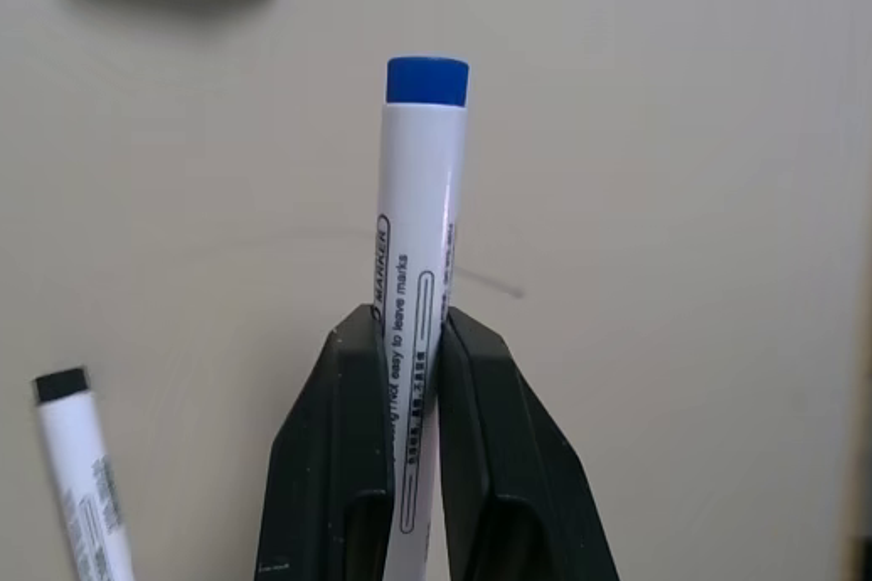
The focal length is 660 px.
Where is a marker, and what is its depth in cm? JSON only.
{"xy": [83, 479], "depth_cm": 16.9}
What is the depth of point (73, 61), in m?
0.191
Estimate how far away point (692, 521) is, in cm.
18.4
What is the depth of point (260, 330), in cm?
18.6
